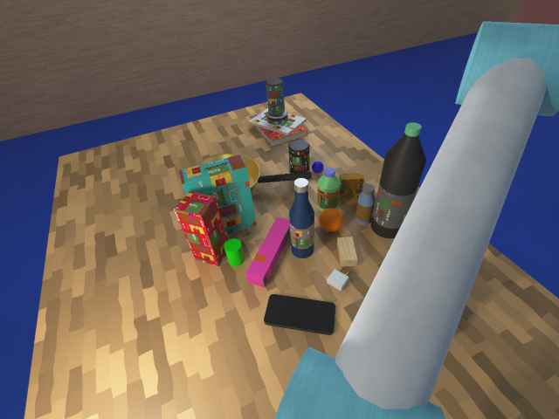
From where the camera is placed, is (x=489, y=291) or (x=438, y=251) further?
(x=489, y=291)

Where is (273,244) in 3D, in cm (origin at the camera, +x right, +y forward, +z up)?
(-1.5, 79.3, -9.1)

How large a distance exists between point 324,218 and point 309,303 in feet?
0.763

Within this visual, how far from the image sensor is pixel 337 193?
0.869 metres

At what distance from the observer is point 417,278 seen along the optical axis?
0.209 m

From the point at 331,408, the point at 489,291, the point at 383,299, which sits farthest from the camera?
the point at 489,291

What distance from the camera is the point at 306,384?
0.611ft

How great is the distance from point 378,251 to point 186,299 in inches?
19.52

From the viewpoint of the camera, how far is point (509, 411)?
1.768ft

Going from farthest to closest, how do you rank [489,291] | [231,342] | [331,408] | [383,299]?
[489,291], [231,342], [383,299], [331,408]

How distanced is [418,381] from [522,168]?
245.4cm

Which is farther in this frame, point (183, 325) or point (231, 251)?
point (231, 251)

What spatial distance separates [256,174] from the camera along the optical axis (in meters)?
1.026

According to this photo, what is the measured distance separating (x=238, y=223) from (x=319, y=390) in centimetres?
69.8

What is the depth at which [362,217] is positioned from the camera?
0.851 metres

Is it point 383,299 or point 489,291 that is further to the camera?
point 489,291

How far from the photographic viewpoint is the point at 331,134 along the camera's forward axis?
121.8cm

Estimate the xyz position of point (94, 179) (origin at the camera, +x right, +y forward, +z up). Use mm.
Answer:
(-665, 1109, 108)

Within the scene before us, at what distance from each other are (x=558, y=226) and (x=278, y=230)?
1.766m

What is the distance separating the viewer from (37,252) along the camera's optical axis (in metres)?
1.807

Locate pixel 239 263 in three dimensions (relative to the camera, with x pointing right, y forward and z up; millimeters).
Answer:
(-102, 792, -138)

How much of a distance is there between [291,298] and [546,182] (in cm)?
210.0

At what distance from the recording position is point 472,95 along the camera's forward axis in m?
0.294
